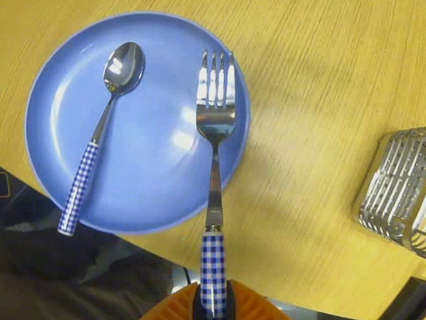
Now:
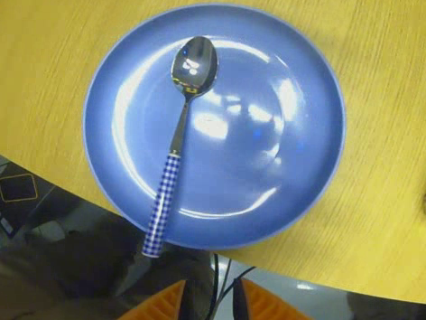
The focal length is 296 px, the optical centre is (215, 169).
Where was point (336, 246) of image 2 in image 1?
[253, 251]
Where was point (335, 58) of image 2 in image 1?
[255, 61]
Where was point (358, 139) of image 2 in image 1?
[274, 139]
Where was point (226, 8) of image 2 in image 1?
[156, 16]
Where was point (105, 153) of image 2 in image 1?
[40, 141]
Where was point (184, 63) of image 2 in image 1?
[112, 64]
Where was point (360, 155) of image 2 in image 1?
[276, 155]
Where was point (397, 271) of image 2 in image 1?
[323, 280]
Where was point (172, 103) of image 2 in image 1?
[101, 99]
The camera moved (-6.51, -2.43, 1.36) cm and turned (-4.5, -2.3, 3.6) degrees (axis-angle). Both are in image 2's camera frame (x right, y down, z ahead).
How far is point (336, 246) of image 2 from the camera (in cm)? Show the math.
In image 1: (253, 251)
Lens distortion: too large to triangulate
Depth ≈ 24.8 cm
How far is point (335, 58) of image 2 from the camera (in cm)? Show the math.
In image 1: (255, 61)
Lens distortion: too large to triangulate
Depth ≈ 22.9 cm
